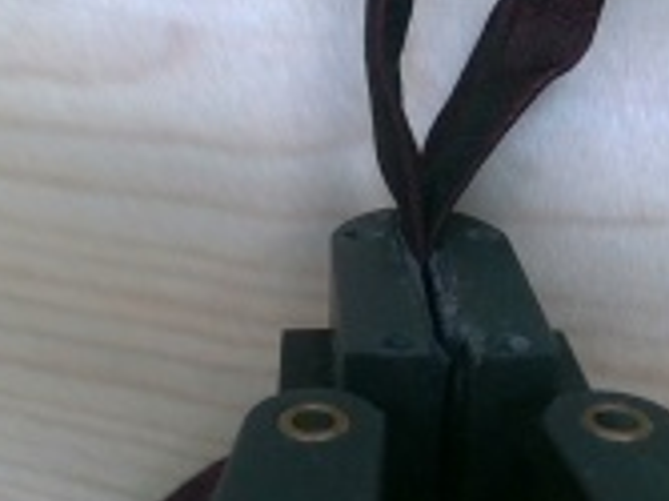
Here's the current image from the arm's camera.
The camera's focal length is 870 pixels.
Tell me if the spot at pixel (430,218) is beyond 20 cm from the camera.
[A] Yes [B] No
B
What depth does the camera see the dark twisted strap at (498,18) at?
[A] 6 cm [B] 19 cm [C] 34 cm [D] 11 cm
D
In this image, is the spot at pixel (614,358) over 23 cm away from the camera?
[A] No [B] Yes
A
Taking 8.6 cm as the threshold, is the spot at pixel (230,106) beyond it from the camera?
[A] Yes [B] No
A
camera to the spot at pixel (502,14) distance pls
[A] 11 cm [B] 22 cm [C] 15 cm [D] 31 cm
A
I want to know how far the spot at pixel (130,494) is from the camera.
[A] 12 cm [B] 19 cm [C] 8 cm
A
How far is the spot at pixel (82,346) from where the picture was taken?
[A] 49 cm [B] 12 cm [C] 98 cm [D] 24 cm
B
